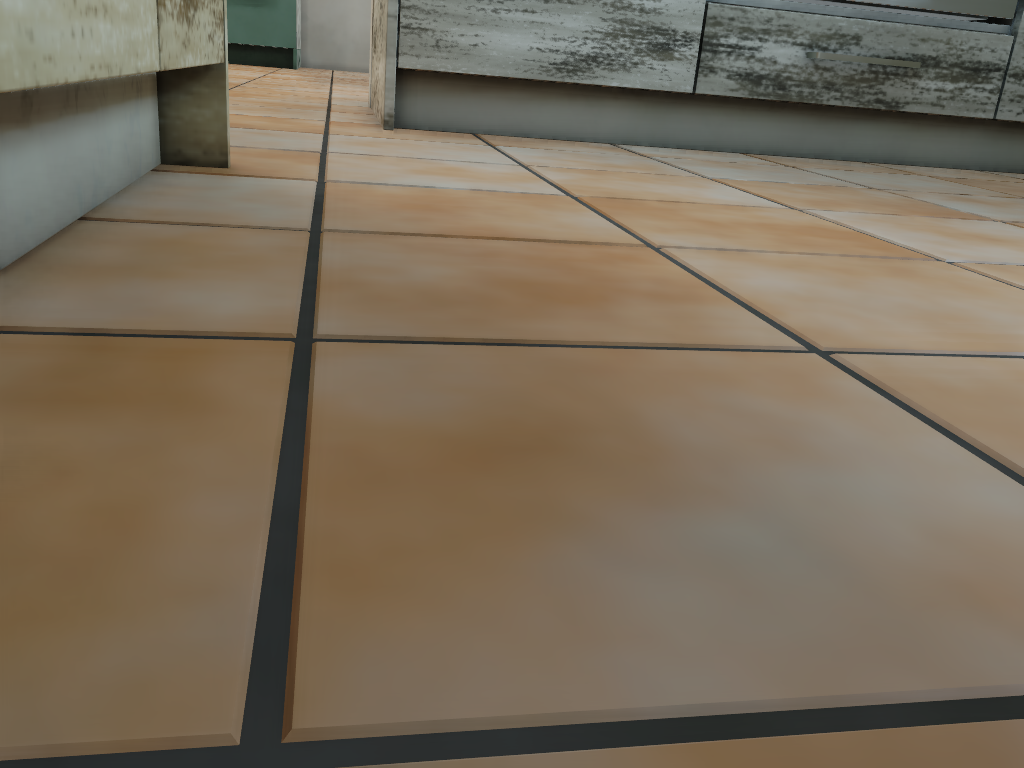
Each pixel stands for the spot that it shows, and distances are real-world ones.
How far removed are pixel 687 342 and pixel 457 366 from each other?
0.430 ft

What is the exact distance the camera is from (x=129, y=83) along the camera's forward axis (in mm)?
748

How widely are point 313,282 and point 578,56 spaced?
1164 millimetres

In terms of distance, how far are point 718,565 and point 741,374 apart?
17.8 cm

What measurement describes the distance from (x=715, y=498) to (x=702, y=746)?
4.55 inches

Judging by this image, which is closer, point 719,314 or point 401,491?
point 401,491

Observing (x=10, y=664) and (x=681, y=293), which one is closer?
(x=10, y=664)

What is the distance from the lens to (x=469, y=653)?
0.20 m

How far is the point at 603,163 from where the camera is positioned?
128.6 centimetres

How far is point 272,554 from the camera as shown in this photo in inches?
9.21

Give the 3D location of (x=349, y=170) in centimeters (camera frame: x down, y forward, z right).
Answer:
(-23.4, 96.9, -17.8)

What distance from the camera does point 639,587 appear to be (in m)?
0.23

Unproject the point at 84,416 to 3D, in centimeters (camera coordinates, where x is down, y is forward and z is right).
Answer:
(1.1, 30.2, -14.6)

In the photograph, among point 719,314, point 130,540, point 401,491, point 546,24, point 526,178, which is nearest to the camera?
point 130,540

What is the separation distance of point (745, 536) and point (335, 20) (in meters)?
5.36

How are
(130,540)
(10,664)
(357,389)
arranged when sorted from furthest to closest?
(357,389)
(130,540)
(10,664)

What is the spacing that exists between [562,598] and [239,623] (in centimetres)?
7.8

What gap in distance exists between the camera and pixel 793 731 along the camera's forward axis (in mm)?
186

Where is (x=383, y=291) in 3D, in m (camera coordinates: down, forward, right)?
(-0.052, 0.494, -0.072)

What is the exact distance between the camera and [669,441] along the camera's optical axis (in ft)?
1.07

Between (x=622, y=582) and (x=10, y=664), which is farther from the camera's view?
(x=622, y=582)

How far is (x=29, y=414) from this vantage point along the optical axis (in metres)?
0.30

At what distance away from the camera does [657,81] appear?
156.8 centimetres
